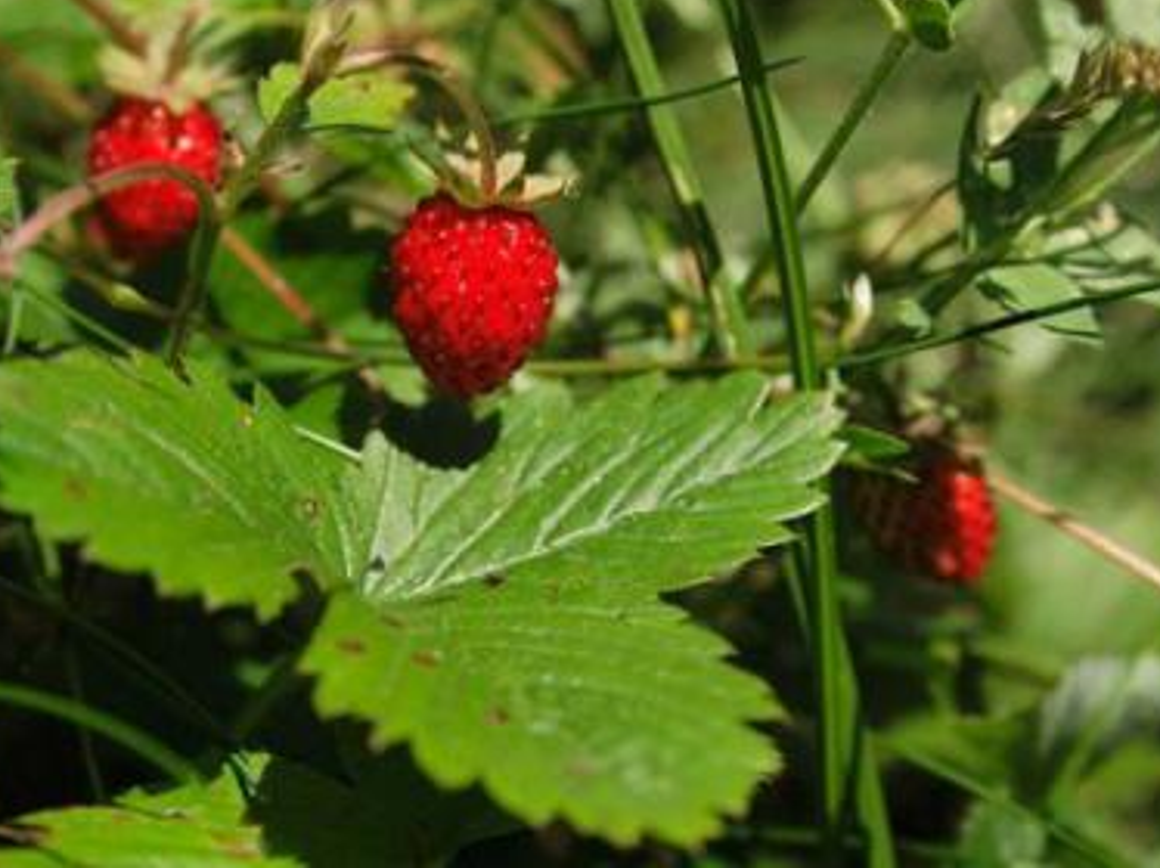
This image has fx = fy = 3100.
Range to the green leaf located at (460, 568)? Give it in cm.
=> 23.2
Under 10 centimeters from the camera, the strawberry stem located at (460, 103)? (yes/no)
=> no
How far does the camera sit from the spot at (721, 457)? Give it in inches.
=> 9.4
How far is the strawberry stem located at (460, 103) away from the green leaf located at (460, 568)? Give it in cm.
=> 3.5
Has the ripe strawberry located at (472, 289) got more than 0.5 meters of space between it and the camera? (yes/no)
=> no
